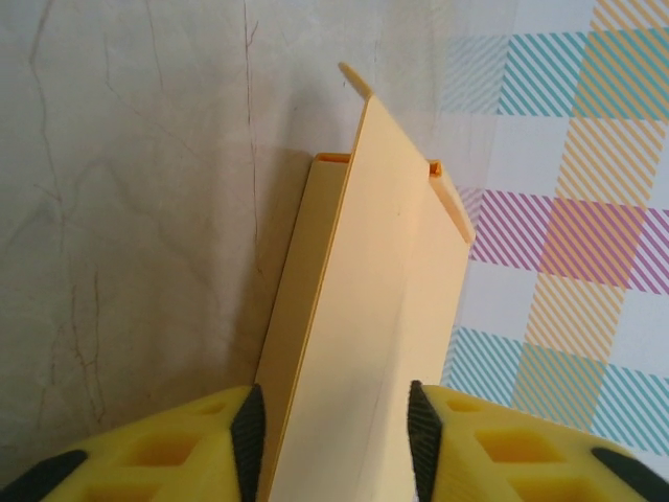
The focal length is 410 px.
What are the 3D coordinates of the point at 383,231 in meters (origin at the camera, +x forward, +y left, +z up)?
(0.095, -0.012, 0.005)

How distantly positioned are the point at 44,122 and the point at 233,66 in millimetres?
47

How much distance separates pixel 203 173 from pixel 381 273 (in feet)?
0.156

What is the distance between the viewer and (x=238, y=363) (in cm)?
12.1

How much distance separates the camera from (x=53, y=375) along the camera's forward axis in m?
0.073

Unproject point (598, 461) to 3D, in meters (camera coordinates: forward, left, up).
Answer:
(0.059, -0.039, -0.030)

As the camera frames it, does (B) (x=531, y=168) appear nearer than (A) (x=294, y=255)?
No

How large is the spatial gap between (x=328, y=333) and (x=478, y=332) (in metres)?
0.479

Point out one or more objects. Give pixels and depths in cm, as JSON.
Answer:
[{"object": "box", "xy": [366, 314], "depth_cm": 9.5}]

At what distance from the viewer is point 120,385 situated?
0.281 ft

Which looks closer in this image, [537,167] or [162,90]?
[162,90]

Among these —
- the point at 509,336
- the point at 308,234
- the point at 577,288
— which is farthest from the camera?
the point at 509,336

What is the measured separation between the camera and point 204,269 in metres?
0.101

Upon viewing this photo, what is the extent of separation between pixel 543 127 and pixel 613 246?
151 mm

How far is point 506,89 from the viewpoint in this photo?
47.0cm

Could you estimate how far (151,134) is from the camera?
8.1cm

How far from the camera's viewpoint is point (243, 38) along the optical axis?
98mm

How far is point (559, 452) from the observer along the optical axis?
0.061 meters
